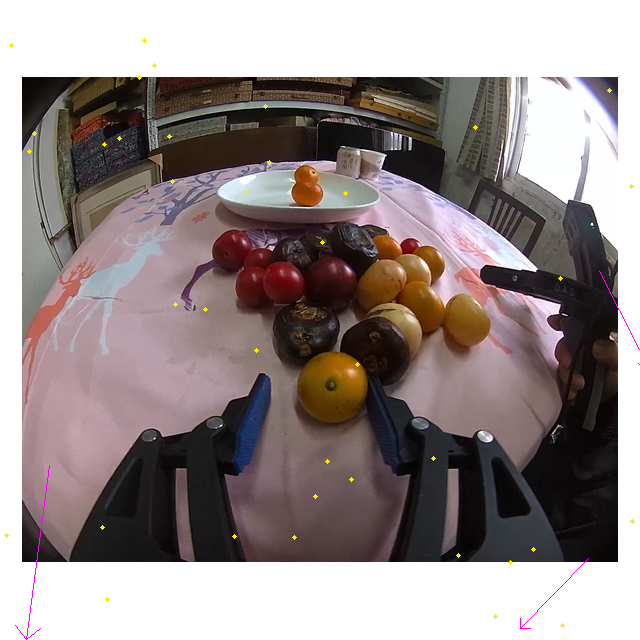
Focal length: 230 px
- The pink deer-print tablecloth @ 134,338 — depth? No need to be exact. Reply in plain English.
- Estimated at 14 centimetres.
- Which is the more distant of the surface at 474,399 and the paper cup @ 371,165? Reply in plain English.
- The paper cup @ 371,165 is the more distant one.
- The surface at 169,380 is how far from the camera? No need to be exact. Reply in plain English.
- It's roughly 12 centimetres from the lens.
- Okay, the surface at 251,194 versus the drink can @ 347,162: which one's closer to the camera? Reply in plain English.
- The surface at 251,194 is closest.
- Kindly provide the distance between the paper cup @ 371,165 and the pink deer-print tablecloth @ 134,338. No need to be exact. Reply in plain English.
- About 63 centimetres.
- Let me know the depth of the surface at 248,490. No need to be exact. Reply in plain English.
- About 9 centimetres from the camera.
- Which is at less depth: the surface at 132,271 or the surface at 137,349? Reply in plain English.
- The surface at 137,349 sits closer.
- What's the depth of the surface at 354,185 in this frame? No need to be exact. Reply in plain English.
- I'd say 37 centimetres.
